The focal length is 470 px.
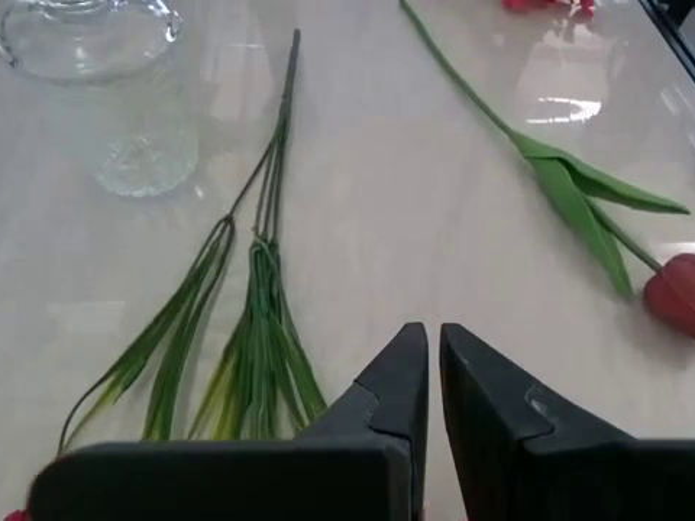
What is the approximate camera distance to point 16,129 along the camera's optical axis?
0.915ft

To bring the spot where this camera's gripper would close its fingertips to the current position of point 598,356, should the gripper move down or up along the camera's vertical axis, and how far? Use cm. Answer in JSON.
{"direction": "down", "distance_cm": 2.6}

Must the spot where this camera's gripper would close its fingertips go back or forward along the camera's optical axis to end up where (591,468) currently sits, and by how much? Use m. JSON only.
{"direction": "back", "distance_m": 0.069}

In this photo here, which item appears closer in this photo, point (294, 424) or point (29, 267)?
point (294, 424)

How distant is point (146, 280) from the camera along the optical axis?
0.743 feet

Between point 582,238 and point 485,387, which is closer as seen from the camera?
point 485,387

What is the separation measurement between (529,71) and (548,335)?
0.225 m

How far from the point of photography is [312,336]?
214 mm

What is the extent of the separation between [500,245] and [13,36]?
23.2 centimetres

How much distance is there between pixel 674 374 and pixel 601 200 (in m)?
0.110

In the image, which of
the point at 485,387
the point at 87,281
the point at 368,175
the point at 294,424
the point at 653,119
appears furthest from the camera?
the point at 653,119

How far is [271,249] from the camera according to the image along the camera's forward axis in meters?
0.238

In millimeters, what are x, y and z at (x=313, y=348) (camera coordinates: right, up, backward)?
(-15, -39, -210)

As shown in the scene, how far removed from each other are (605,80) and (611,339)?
0.757ft

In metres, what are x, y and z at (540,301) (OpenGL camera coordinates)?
(0.099, -0.021, -0.231)

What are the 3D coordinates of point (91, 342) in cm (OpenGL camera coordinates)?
(-10.7, -3.5, -20.7)

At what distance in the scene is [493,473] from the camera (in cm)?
6.6

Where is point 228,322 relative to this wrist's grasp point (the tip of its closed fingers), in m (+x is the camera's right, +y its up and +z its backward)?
(-0.073, -0.007, -0.107)

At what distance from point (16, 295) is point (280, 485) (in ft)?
0.756

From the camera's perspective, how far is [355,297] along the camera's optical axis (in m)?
0.227

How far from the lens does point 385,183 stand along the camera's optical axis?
0.272 meters

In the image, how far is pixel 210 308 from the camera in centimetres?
21.9

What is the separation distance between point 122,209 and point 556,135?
269mm

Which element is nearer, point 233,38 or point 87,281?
point 87,281

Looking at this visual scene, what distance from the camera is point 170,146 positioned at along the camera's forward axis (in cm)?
24.0

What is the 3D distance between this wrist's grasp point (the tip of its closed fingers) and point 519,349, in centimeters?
12.5

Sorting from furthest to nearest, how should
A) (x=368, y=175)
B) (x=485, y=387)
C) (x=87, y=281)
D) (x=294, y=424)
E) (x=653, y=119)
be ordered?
(x=653, y=119) > (x=368, y=175) > (x=87, y=281) > (x=294, y=424) > (x=485, y=387)
